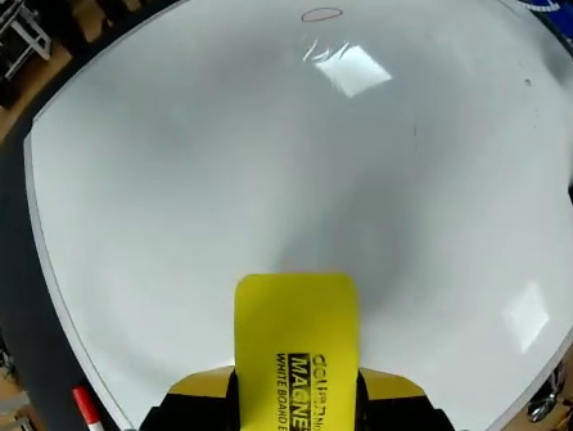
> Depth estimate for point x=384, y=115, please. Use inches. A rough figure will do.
around 8 in
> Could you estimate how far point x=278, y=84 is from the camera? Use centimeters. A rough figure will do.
around 20 cm
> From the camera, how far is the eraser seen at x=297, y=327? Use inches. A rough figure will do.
around 4 in
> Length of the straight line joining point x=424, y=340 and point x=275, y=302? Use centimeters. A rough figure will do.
around 12 cm
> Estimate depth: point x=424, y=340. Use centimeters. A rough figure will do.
around 15 cm
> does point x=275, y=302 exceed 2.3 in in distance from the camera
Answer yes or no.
yes
